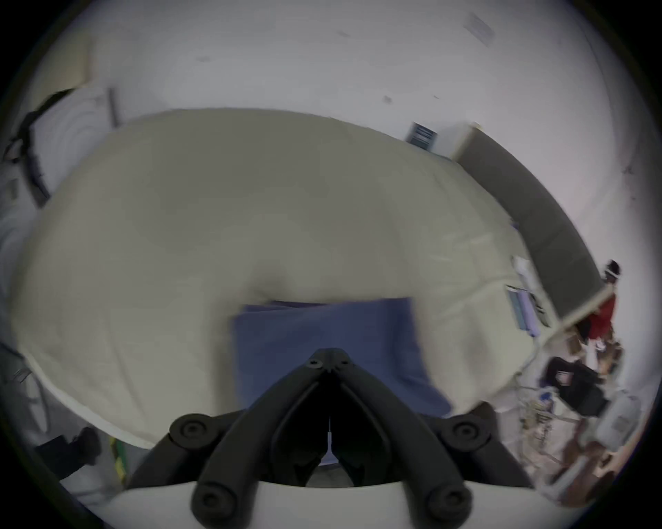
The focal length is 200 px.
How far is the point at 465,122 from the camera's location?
2.628 feet

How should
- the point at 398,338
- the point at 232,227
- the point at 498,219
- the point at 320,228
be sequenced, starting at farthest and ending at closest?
1. the point at 498,219
2. the point at 320,228
3. the point at 232,227
4. the point at 398,338

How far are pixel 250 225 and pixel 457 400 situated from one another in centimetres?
44.5

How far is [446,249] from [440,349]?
25.1 centimetres

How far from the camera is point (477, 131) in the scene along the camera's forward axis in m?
0.829

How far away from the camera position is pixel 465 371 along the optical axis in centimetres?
24.8

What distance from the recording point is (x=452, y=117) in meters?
0.790

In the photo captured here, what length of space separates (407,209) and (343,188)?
17.0 centimetres

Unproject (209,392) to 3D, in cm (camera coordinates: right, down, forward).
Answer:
(-13.9, 14.4, 16.4)

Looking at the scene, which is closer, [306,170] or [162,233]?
[162,233]

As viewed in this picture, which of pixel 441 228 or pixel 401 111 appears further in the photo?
pixel 401 111

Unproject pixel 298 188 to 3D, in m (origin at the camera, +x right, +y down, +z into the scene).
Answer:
(-0.069, -0.164, 0.396)

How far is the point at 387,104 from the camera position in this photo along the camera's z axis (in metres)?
0.779

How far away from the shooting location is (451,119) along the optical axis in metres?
0.805

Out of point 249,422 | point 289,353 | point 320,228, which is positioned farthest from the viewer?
point 320,228

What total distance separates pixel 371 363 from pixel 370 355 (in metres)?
0.010

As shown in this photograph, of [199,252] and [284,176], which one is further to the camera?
[284,176]

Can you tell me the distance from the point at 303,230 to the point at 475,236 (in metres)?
0.530

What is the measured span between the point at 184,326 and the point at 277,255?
16.7 centimetres

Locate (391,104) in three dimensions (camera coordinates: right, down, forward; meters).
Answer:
(0.321, -0.858, 0.782)

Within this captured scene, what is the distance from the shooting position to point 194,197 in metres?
0.311

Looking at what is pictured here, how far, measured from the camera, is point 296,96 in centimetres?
73.8

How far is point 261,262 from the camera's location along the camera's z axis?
0.275m
